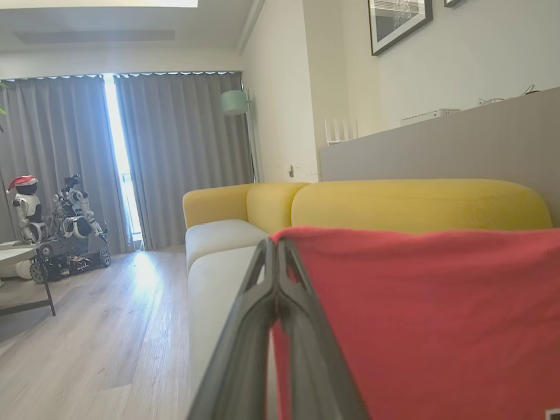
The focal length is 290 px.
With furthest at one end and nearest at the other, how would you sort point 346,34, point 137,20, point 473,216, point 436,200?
point 137,20 → point 346,34 → point 436,200 → point 473,216

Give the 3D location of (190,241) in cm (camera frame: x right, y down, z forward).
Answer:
(-67.8, 23.6, 213.3)

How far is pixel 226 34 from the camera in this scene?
3297mm

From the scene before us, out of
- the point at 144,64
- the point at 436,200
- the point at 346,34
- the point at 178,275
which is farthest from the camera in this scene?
the point at 144,64

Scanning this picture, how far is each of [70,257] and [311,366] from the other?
132.65 inches

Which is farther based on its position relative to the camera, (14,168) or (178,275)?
(14,168)

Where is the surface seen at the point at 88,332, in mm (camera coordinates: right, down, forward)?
(-1068, 681, 1506)

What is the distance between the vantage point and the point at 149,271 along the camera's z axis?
256.4 centimetres

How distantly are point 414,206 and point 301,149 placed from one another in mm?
1491

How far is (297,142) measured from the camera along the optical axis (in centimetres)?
225.7

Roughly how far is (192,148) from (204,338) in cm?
318.6

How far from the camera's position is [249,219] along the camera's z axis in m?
2.761

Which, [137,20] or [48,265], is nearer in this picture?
[48,265]

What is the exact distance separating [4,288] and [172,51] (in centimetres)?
305.2

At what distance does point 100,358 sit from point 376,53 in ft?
7.011

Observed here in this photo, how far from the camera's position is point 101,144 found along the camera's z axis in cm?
322.5

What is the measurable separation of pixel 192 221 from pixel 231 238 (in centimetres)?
109.7

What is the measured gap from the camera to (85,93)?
314.2 cm

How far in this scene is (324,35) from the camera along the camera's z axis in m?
1.904

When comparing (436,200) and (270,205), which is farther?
(270,205)

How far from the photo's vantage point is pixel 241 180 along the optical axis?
380.7cm

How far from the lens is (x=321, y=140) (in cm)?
195.8

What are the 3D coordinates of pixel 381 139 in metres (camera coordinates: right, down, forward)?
(0.456, -0.320, 1.307)
